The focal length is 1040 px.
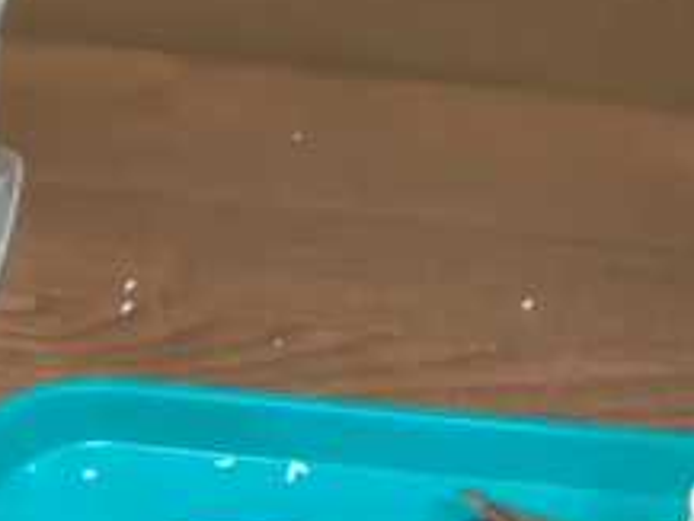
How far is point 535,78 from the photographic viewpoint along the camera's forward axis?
24.68 inches

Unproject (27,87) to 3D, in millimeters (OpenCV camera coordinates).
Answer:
(-174, -94, 543)

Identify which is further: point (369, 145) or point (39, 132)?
point (369, 145)

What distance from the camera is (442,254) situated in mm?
464

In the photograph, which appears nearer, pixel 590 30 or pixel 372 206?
pixel 372 206

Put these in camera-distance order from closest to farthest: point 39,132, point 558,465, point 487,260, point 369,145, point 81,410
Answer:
point 81,410 → point 558,465 → point 487,260 → point 39,132 → point 369,145

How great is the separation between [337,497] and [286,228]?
6.28 inches

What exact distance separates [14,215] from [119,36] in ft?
0.67

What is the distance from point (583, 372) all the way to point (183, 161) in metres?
0.21

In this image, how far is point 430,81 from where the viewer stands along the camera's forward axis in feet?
2.04

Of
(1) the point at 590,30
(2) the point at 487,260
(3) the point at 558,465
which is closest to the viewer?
(3) the point at 558,465

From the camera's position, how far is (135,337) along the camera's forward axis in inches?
15.14

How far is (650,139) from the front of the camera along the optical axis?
59.6cm

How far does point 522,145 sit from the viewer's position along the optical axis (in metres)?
0.57

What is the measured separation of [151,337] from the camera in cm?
38.6

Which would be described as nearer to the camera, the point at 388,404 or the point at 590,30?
the point at 388,404

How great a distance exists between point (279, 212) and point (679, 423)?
7.33 inches

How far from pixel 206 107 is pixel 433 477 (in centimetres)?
27.7

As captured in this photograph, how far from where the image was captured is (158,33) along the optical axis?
60.6 cm

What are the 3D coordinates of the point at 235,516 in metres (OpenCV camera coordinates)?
(-0.035, 0.077, 0.318)

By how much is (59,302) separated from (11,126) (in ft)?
0.49

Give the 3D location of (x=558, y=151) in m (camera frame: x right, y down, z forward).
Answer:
(0.108, -0.058, 0.565)

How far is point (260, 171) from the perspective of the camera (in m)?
0.50
